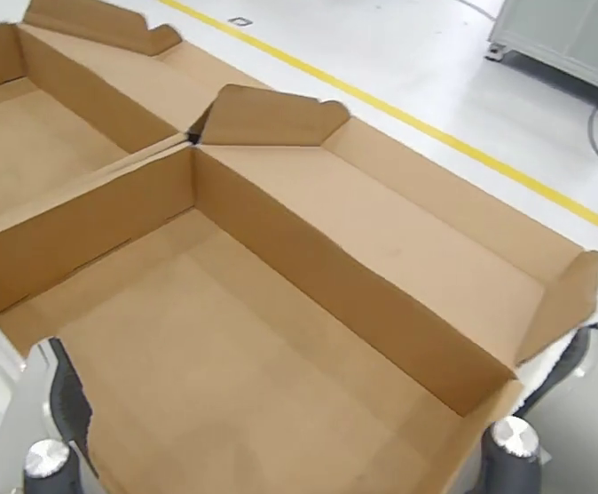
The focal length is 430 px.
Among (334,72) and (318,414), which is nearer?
(318,414)

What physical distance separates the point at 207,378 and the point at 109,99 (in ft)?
1.04

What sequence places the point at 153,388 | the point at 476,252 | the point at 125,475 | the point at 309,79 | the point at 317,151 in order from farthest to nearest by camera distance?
1. the point at 309,79
2. the point at 317,151
3. the point at 476,252
4. the point at 153,388
5. the point at 125,475

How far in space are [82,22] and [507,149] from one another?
181.1 cm

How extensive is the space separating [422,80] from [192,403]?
2365 mm

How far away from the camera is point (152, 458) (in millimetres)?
258

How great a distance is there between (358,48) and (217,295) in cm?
244.7

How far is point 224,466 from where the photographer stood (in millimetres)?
261

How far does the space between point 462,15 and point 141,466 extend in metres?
3.85

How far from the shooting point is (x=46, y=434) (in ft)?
0.28

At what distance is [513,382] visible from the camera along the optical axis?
0.26 metres

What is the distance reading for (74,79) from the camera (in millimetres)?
489

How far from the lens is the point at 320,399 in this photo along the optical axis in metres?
0.30

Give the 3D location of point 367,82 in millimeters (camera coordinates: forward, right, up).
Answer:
(2192, 328, 798)

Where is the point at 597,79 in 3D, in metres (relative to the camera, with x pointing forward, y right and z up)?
(2.414, 1.654, 0.935)

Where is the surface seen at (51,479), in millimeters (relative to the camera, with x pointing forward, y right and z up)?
(74, -47, -43)

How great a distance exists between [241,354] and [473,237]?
0.964ft

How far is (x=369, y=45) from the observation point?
2.56 metres

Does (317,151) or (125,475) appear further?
(317,151)

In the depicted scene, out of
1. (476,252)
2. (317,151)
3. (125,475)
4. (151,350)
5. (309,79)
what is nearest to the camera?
(125,475)

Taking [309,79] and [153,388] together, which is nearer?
[153,388]

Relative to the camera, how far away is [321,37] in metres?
2.52

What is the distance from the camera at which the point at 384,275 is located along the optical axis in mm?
312
